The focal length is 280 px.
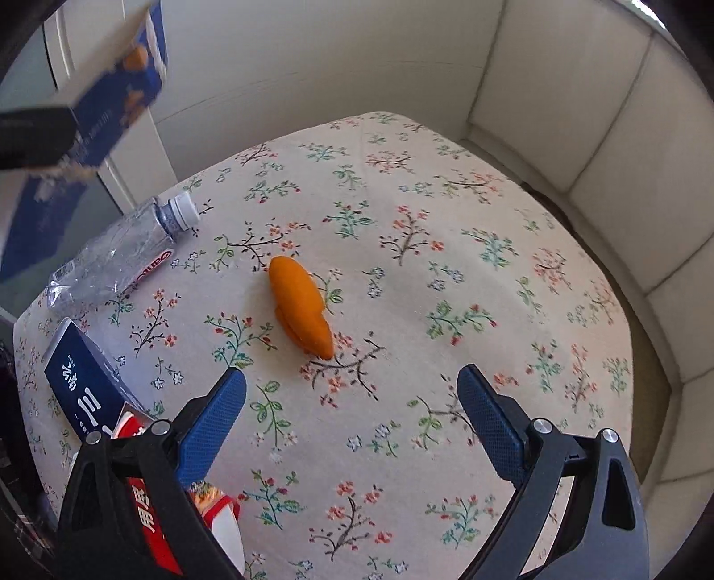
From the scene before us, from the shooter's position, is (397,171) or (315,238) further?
(397,171)

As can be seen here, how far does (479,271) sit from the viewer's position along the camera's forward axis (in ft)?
0.672

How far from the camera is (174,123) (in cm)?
28.5

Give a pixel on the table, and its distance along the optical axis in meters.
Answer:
[491,312], 0.191 meters

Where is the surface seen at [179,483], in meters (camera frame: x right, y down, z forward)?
(-0.041, 0.045, 0.044)

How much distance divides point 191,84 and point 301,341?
0.392 metres

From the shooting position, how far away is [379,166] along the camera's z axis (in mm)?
262

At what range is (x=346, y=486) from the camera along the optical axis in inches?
5.52

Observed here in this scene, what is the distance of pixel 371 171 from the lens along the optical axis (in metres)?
0.257

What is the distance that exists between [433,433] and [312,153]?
0.941 feet

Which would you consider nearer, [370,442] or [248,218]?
[370,442]

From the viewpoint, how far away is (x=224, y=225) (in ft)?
0.731

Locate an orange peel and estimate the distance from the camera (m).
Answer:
(301, 306), 0.164 m

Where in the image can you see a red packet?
(147,518)

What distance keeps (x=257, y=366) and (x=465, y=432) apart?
14.7 cm

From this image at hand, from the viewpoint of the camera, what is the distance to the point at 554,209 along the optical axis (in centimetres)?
64.7

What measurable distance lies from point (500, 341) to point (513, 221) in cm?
12.9

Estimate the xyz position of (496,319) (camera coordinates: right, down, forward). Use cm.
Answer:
(11.0, 1.8, 18.9)

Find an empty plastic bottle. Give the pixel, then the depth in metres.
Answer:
[116,259], 0.170 metres

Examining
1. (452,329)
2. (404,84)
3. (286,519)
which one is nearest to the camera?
(286,519)

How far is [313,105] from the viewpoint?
416 mm
